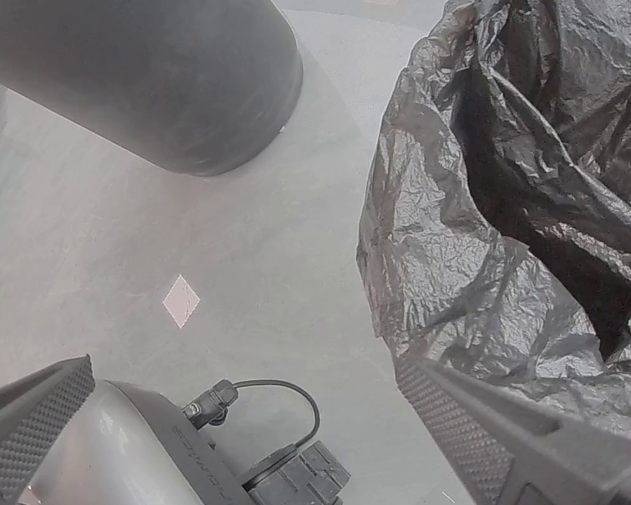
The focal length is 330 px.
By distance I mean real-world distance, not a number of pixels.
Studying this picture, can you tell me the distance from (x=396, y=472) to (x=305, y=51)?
0.573 meters

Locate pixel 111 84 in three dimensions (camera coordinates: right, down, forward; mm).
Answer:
(-197, -164, 253)

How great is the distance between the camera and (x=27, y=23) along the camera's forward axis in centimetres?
15.8

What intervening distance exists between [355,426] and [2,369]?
44.41 inches

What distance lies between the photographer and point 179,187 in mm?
524

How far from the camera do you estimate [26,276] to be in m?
0.769

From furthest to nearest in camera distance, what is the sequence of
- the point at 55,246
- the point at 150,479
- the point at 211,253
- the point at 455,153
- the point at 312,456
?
the point at 55,246
the point at 211,253
the point at 312,456
the point at 150,479
the point at 455,153

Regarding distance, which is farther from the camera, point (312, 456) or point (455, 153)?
point (312, 456)

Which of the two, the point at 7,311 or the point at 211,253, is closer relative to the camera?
the point at 211,253

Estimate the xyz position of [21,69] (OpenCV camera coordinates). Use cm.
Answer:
(-26.9, -16.6, 19.5)

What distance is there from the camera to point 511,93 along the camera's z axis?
0.132 metres

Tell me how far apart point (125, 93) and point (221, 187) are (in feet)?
0.746

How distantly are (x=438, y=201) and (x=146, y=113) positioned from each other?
0.323 metres

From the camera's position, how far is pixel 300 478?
0.263m

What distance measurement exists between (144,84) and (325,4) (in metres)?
0.380

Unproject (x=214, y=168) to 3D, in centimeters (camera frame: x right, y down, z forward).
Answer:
(-14.5, -12.1, 45.0)

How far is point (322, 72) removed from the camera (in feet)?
1.468

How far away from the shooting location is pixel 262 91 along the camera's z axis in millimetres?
374

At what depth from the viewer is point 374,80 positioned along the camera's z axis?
41.1cm

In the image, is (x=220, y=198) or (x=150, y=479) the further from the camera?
(x=220, y=198)

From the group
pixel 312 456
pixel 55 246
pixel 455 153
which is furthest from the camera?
pixel 55 246

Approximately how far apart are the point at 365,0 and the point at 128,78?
40.2cm

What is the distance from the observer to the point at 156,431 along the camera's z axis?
0.201 m
